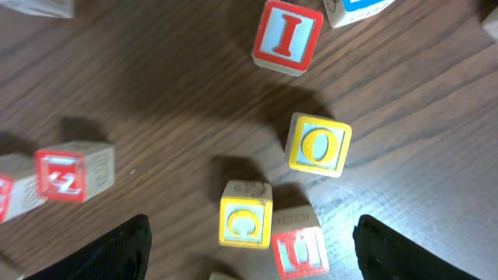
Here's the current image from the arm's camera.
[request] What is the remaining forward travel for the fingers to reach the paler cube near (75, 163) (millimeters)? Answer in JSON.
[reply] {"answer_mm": 52}
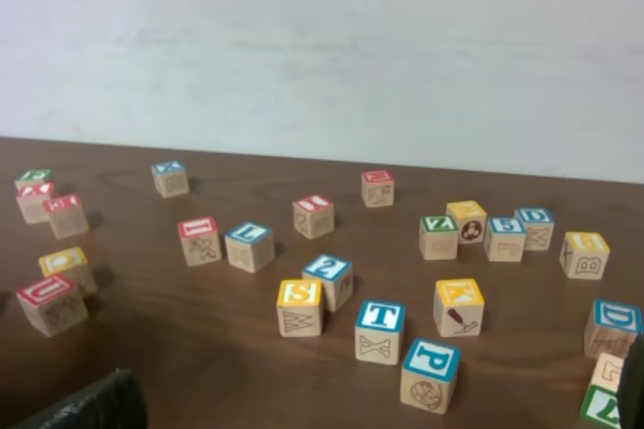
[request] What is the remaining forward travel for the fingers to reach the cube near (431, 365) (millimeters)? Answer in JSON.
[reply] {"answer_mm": 155}
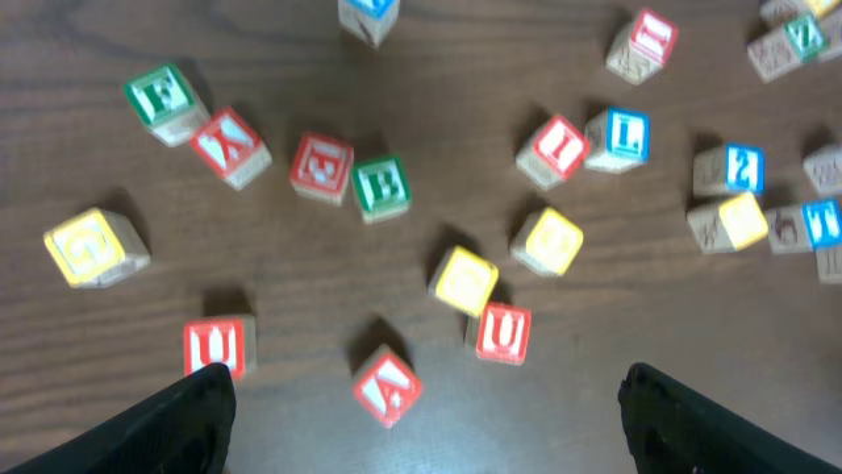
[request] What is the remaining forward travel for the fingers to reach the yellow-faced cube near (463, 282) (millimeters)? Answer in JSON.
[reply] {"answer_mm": 143}
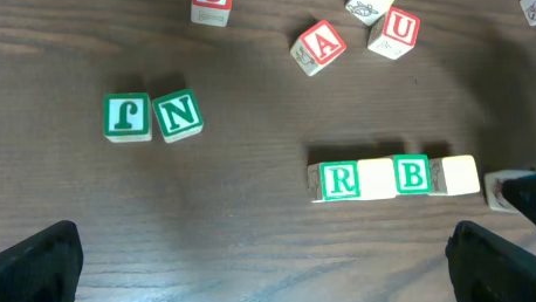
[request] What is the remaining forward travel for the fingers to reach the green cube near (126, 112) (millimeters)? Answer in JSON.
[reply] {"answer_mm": 162}
